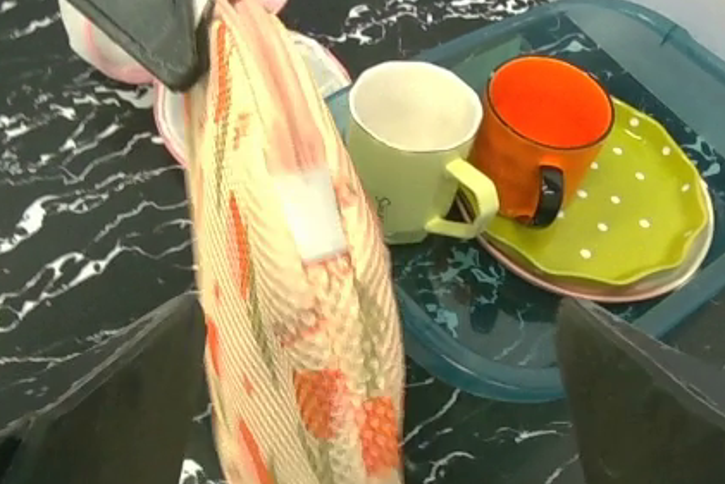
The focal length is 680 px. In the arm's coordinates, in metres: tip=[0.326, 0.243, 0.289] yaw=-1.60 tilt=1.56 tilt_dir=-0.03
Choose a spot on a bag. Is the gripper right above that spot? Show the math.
Bag: at (295, 281)
Where the gripper would land: (366, 355)
Gap right in the image: about -0.018 m
Gap up in the image: about 0.013 m
Image right, in the arm's axes = (cos(yaw), sin(yaw)) = (cos(-1.60), sin(-1.60)) = (-0.029, -1.000)
Image up, in the arm's axes = (-sin(yaw), cos(yaw)) = (1.000, -0.029)
Move = gap right * image right + gap up * image up = -0.018 * (-0.029, -1.000) + 0.013 * (1.000, -0.029) = (0.014, 0.018) m
Goal = tip + move = (0.326, 0.243) + (0.014, 0.018) = (0.340, 0.261) m
Distance to move = sqrt(0.014^2 + 0.018^2) = 0.023 m
Lined up (within 0.02 m)? 0.023 >= 0.02, so no
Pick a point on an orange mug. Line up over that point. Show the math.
Orange mug: at (546, 123)
Where the gripper would land: (366, 355)
Gap right in the image: about 0.132 m
Gap up in the image: about 0.256 m
Image right, in the arm's axes = (cos(yaw), sin(yaw)) = (cos(-1.60), sin(-1.60)) = (-0.029, -1.000)
Image up, in the arm's axes = (-sin(yaw), cos(yaw)) = (1.000, -0.029)
Move = gap right * image right + gap up * image up = 0.132 * (-0.029, -1.000) + 0.256 * (1.000, -0.029) = (0.252, -0.139) m
Goal = tip + move = (0.326, 0.243) + (0.252, -0.139) = (0.578, 0.104) m
Distance to move = sqrt(0.252^2 + (-0.139)^2) = 0.288 m
Lined up already (within 0.02 m)? 0.288 >= 0.02, so no
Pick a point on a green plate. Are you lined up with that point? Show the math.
Green plate: at (636, 216)
Where the gripper would land: (366, 355)
Gap right in the image: about 0.226 m
Gap up in the image: about 0.249 m
Image right, in the arm's axes = (cos(yaw), sin(yaw)) = (cos(-1.60), sin(-1.60)) = (-0.029, -1.000)
Image up, in the arm's axes = (-sin(yaw), cos(yaw)) = (1.000, -0.029)
Move = gap right * image right + gap up * image up = 0.226 * (-0.029, -1.000) + 0.249 * (1.000, -0.029) = (0.242, -0.233) m
Goal = tip + move = (0.326, 0.243) + (0.242, -0.233) = (0.568, 0.010) m
Distance to move = sqrt(0.242^2 + (-0.233)^2) = 0.336 m
Lined up (within 0.02 m)? 0.336 >= 0.02, so no
